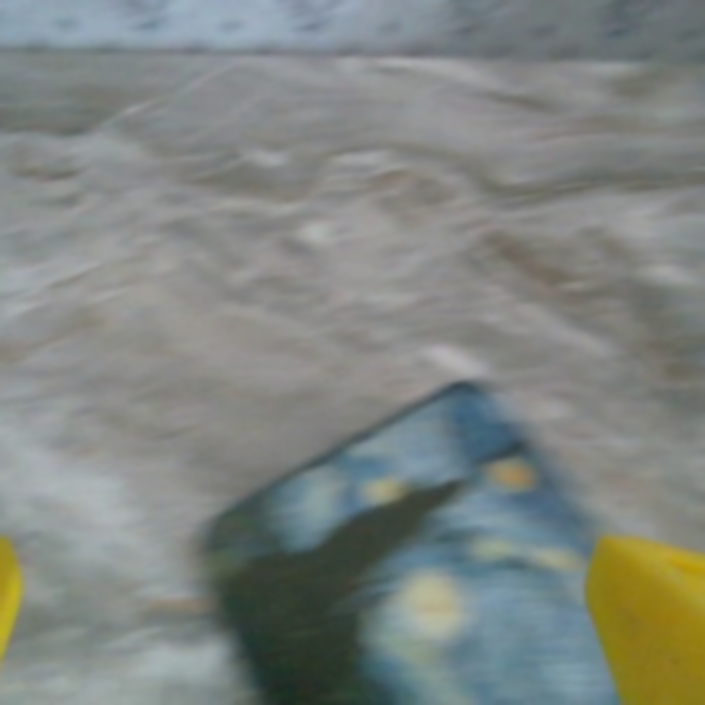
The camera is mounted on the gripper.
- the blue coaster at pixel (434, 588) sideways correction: right by 4.4 centimeters
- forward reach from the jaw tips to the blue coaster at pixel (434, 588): 6.9 centimeters
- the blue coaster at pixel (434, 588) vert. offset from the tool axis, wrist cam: down by 8.0 centimeters
